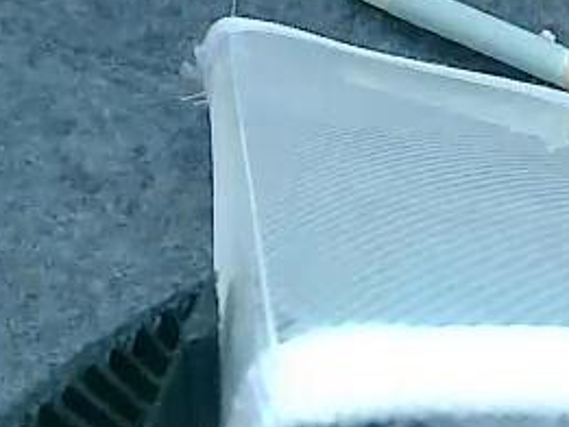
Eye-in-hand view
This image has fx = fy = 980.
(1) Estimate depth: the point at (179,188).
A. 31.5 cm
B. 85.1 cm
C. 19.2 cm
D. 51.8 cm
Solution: A.
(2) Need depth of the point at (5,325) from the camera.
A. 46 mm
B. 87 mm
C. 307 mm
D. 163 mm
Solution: C.
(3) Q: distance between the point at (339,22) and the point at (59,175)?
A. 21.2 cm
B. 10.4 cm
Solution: B.
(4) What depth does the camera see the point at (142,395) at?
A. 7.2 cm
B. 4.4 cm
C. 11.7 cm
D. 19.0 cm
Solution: C.
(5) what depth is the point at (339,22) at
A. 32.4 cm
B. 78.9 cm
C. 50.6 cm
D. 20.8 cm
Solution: A.
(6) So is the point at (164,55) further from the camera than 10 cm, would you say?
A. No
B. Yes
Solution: B.
